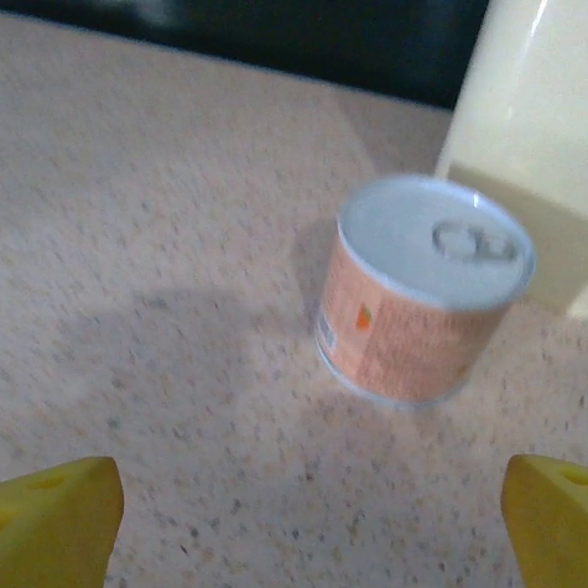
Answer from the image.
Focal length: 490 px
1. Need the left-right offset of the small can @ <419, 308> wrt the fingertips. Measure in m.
Right by 0.037 m
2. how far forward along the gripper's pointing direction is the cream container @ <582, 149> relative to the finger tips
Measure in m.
0.140 m
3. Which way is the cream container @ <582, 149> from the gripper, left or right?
Right
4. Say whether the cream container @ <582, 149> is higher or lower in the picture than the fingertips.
Higher
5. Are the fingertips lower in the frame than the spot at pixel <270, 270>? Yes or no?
Yes
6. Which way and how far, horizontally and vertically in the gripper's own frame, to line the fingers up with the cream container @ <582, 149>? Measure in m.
Right by 0.114 m, up by 0.041 m
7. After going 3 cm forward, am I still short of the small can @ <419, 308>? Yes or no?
Yes
